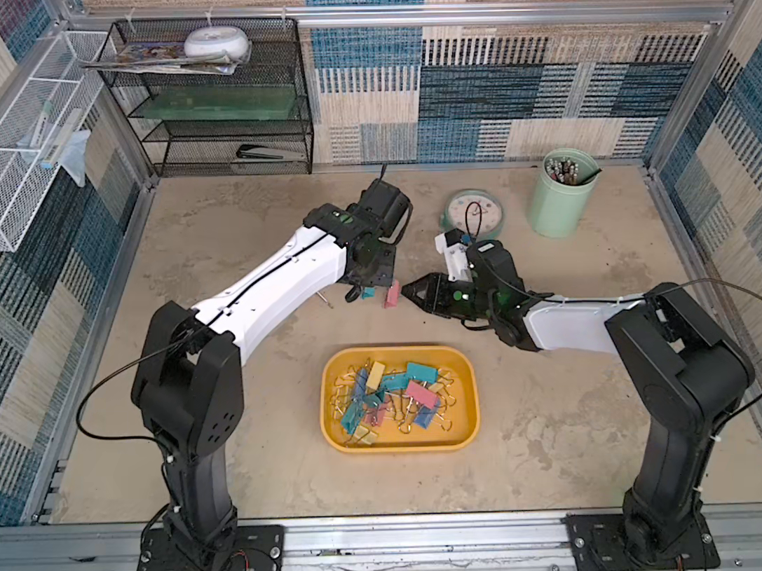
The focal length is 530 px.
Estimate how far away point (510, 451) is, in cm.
83.9
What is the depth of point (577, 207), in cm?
104.9
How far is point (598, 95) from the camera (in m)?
1.135
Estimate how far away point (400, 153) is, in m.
1.241
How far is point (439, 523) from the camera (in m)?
0.789
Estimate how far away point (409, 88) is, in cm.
111.5
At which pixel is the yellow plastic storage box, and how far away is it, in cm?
(374, 400), 83.7 cm
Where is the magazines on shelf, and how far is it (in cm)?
(139, 57), 92.8 cm
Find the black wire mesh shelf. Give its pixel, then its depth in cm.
(229, 94), 107.4 cm
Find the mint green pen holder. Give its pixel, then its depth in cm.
(557, 209), 105.3 cm
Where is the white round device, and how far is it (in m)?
(215, 40), 0.918 m
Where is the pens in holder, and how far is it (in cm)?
(566, 172), 97.7 cm
